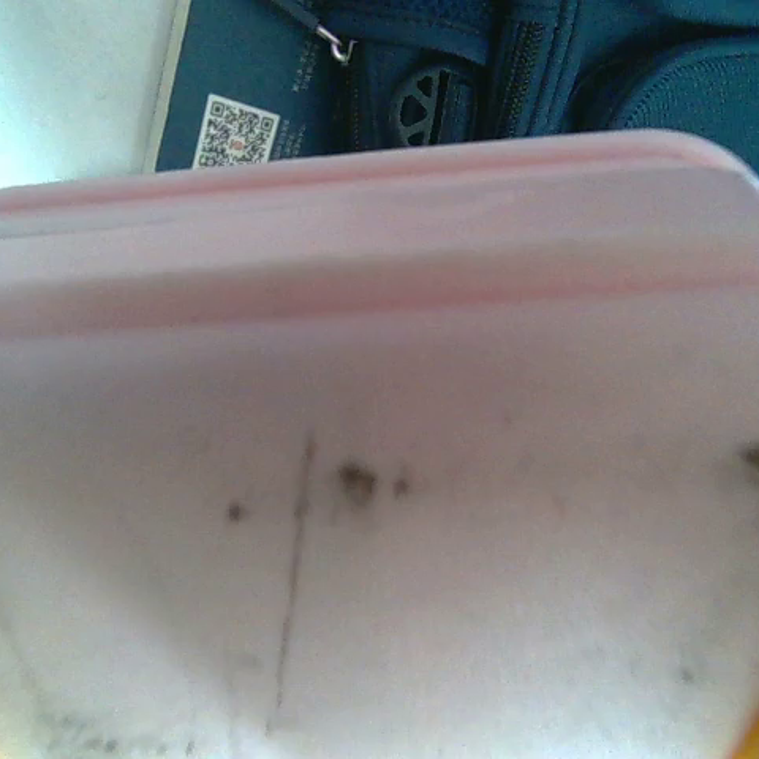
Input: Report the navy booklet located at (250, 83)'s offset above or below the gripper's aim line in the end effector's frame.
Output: up: 7.2 centimetres
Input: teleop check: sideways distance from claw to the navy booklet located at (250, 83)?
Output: left: 3.0 centimetres
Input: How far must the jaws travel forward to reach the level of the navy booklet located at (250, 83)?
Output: approximately 13.6 centimetres
